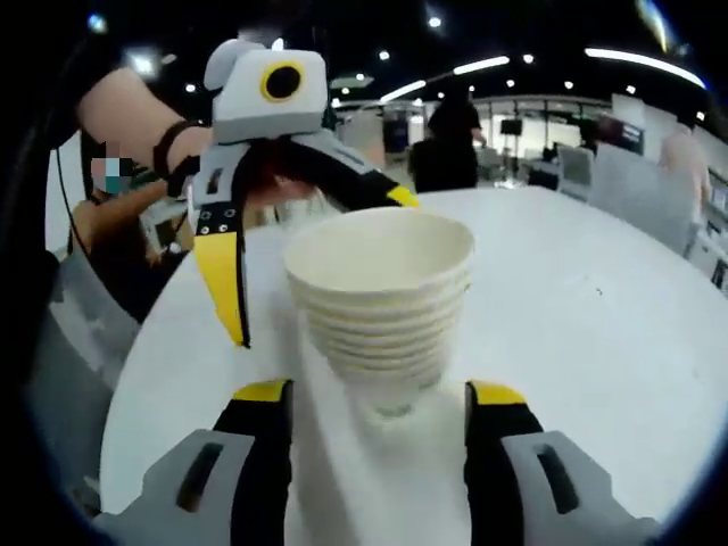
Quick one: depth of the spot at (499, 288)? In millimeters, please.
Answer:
242
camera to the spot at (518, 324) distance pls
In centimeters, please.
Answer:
19.3
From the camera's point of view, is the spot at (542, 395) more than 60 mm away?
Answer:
Yes
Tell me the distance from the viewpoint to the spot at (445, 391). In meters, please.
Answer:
0.148
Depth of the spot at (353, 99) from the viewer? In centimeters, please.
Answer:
464.8
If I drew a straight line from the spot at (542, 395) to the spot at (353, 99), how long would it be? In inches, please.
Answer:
248.7
